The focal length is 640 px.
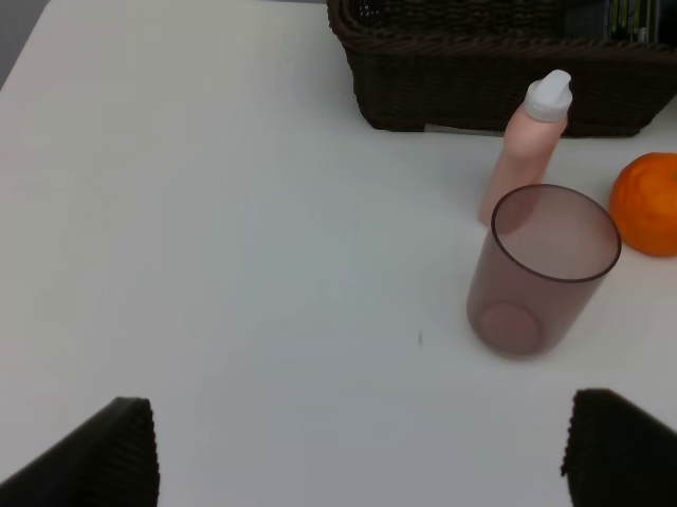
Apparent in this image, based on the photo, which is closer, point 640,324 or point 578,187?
point 640,324

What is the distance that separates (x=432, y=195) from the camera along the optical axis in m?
0.490

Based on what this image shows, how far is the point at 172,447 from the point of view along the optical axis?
0.367 m

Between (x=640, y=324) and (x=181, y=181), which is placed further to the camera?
(x=181, y=181)

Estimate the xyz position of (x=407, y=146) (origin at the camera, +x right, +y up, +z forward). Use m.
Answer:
(0.052, 0.091, 0.520)

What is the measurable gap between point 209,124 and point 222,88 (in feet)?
0.145

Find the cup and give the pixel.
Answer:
(542,269)

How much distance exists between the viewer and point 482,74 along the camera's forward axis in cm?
46.5

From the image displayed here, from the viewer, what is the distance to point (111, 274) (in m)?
0.432

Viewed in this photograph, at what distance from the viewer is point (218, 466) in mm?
362

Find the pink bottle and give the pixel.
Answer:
(529, 148)

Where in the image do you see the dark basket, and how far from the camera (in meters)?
(497, 74), 0.464 meters

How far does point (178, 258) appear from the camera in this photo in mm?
443

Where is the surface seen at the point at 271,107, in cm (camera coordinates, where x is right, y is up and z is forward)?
(-6.1, 12.6, 53.7)

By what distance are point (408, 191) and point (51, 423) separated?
0.944ft

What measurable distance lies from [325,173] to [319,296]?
0.112 m

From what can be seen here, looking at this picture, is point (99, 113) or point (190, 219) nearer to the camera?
point (190, 219)

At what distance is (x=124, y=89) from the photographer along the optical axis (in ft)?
1.763

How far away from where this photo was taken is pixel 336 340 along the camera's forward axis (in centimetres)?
41.2

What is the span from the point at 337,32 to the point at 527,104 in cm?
14.4
